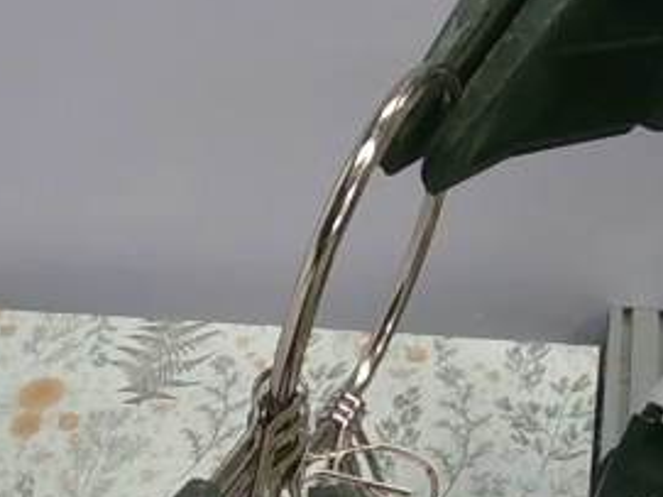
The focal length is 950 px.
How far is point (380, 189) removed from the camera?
0.847 m

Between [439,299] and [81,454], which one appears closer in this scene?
[81,454]

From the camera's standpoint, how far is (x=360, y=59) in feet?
2.601

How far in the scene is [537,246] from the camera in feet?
2.759

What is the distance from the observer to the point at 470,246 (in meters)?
0.855

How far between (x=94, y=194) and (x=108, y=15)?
17.8 centimetres

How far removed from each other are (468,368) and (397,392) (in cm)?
6.5

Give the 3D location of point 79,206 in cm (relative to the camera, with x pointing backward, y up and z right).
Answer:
(-93.1, 3.9, -24.6)

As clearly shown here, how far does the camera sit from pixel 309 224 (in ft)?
2.894

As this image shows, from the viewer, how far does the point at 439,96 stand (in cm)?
19.0

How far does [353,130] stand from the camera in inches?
32.54

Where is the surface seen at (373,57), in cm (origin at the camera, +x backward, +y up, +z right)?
(-79.0, 14.9, 3.2)

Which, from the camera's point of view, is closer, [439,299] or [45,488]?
[45,488]

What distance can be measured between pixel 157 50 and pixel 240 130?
0.097 meters

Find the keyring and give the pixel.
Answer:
(338, 221)

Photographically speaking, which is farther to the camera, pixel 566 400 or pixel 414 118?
pixel 566 400

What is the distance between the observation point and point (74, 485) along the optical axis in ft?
2.405

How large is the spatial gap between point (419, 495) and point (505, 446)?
3.23 inches
